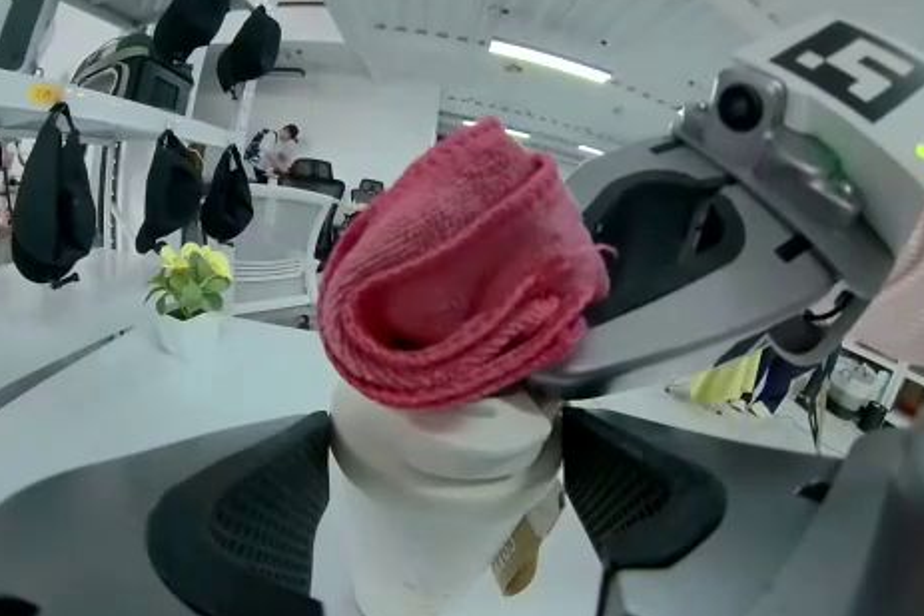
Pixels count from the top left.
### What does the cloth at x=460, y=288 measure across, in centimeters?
Around 8.3 cm.

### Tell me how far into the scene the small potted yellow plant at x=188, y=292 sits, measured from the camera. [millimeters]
Around 311 mm.

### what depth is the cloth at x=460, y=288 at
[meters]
Around 0.082 m.

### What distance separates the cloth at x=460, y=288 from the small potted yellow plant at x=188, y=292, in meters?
Around 0.398 m.

